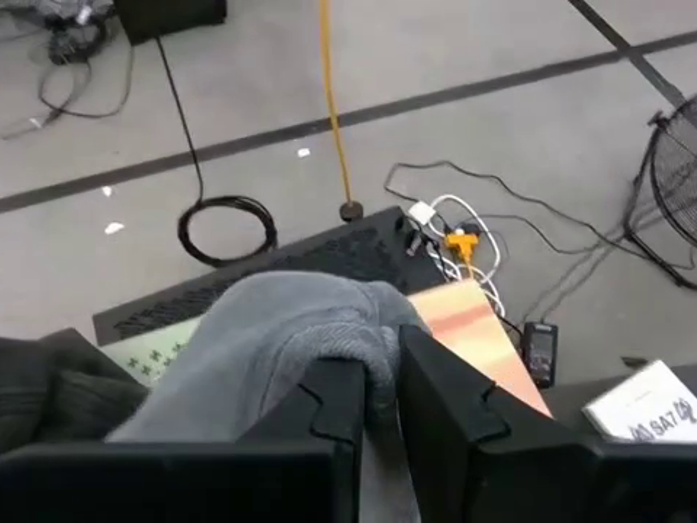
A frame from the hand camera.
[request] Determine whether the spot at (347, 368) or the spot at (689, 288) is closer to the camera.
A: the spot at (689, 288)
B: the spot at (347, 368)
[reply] B
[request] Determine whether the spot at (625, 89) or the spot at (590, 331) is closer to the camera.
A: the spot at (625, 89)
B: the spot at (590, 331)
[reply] B
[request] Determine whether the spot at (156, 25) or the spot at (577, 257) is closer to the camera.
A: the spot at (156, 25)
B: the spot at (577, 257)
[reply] B
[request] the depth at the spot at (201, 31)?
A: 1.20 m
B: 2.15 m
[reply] B
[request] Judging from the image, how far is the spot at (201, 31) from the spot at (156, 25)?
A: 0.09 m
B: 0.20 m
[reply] B
